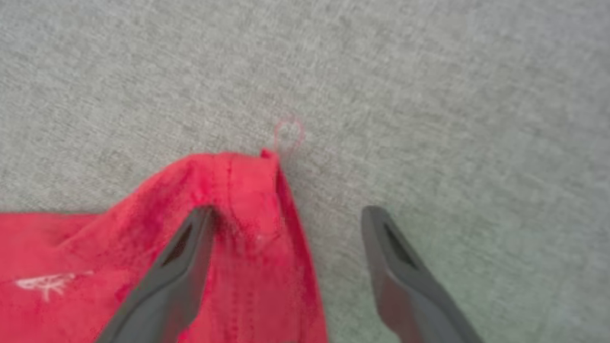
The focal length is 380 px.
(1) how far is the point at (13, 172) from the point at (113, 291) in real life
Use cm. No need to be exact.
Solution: 6 cm
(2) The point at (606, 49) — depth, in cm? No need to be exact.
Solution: 11 cm
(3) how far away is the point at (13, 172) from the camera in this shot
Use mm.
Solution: 120 mm
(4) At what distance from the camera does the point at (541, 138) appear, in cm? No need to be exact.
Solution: 11 cm
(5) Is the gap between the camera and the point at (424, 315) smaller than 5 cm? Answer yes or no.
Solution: no
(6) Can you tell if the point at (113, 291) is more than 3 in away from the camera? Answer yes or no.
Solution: yes
